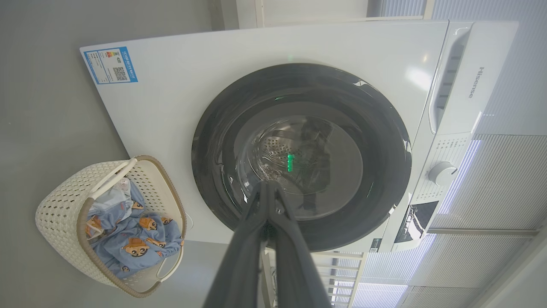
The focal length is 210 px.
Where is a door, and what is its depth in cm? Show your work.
Location: (213, 141)
Edges: (197, 125), (408, 182)
Span in the image = √((408 − 197)² + (182 − 125)²) = 219 px
True span ≈ 44.2 cm
Distance = focal length × true span ÷ span in the image = 210 × 44.2 ÷ 219 = 42.4 cm
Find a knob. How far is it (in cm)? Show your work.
Location: (442, 173)
Edges: (435, 183), (450, 163)
Span in the image = √((450 − 435)² + (183 − 163)²) = 25 px
True span ≈ 5.0 cm
Distance = focal length × true span ÷ span in the image = 210 × 5.0 ÷ 25 = 42.0 cm
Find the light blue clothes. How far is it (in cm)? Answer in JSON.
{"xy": [137, 239], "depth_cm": 45.3}
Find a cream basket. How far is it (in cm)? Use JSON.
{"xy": [60, 210], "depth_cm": 32.8}
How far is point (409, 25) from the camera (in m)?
0.31
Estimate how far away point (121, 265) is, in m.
0.42
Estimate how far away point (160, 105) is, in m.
0.44
